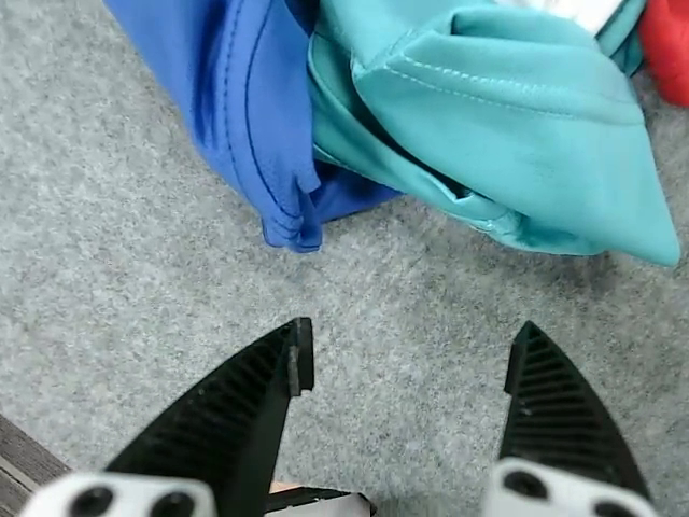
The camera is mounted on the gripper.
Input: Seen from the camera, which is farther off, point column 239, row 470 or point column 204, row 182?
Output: point column 204, row 182
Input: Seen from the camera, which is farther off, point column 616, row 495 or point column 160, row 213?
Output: point column 160, row 213
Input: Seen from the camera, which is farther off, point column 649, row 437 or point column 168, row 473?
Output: point column 649, row 437
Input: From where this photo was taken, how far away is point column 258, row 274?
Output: 21.1 cm
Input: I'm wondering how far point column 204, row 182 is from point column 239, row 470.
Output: 14.2 cm
